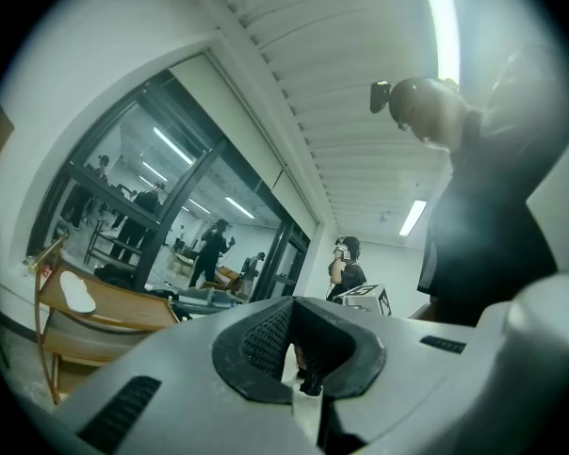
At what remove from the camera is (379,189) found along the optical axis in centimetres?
200.4

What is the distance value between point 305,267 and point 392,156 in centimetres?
240.7

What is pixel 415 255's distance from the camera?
2.509m

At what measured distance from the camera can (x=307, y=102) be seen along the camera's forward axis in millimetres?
1311

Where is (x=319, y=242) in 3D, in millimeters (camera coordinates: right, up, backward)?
(747, -320, -2935)

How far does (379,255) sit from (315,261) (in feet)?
5.212

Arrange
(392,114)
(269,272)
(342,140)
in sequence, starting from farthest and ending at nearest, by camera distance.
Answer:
(269,272) → (342,140) → (392,114)

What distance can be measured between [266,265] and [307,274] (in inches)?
37.95

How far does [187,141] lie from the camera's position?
3.216 ft

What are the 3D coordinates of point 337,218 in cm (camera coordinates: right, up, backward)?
(124.9, 22.4, -320.2)

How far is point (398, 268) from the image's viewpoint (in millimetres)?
2599

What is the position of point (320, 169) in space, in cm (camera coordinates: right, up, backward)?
(58.1, 94.7, -215.7)

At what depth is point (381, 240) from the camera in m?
2.989

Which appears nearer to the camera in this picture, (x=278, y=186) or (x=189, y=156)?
(x=189, y=156)

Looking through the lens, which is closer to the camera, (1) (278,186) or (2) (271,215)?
(1) (278,186)

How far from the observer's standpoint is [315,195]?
7.927ft

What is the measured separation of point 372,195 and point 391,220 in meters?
0.846

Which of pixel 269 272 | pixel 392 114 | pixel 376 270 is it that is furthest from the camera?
pixel 376 270

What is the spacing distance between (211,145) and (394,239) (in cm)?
375.1

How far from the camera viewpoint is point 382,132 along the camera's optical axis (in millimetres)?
1255

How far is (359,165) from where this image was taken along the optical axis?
5.906 feet

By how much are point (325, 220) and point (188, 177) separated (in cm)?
260.7

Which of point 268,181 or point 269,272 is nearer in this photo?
point 268,181
